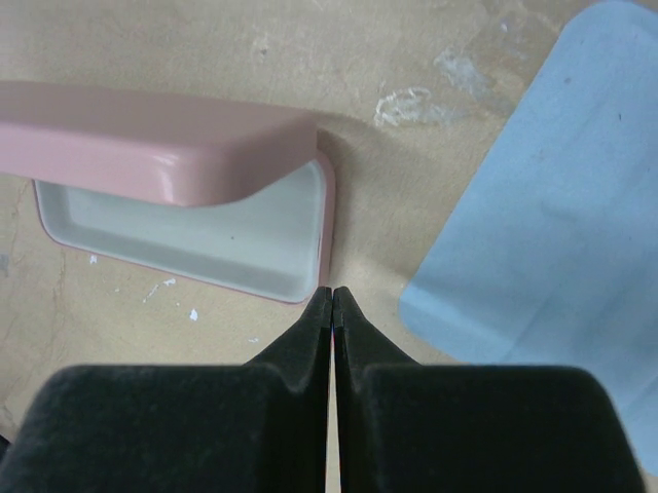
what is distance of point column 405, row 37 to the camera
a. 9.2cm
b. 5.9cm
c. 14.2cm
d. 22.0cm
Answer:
c.
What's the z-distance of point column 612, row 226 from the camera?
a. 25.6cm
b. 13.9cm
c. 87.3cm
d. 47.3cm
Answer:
b.
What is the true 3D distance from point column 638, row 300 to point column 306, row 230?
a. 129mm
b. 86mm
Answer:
a.
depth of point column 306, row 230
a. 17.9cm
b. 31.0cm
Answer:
a.
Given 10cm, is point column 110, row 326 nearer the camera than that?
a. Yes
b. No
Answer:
b.
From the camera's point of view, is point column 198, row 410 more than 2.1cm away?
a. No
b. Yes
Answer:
b.
